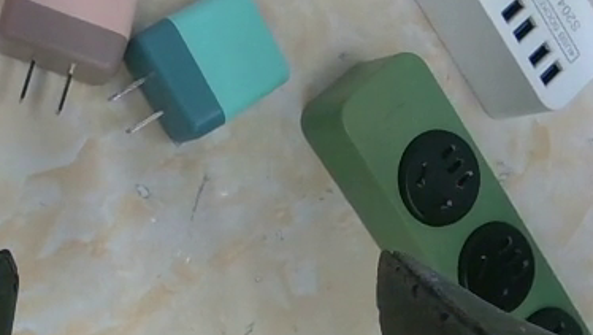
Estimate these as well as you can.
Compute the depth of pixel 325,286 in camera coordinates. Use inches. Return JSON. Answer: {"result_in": 11}
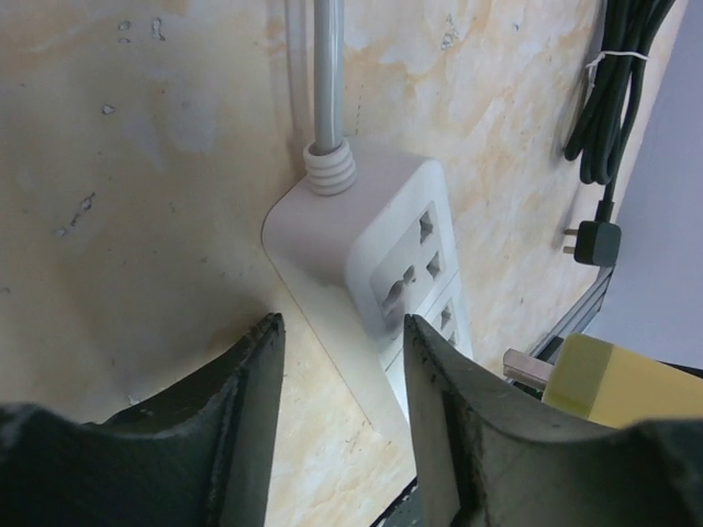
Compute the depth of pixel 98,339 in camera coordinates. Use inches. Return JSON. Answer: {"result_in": 4}
